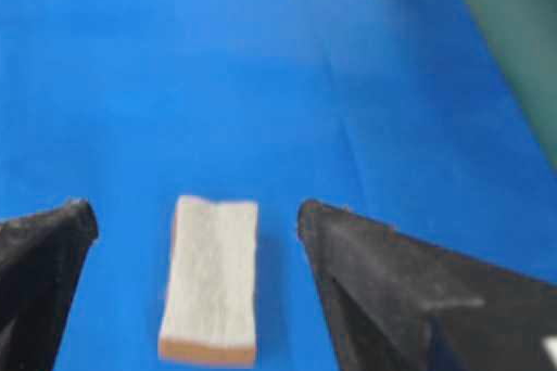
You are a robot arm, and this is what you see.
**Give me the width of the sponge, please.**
5.1 centimetres

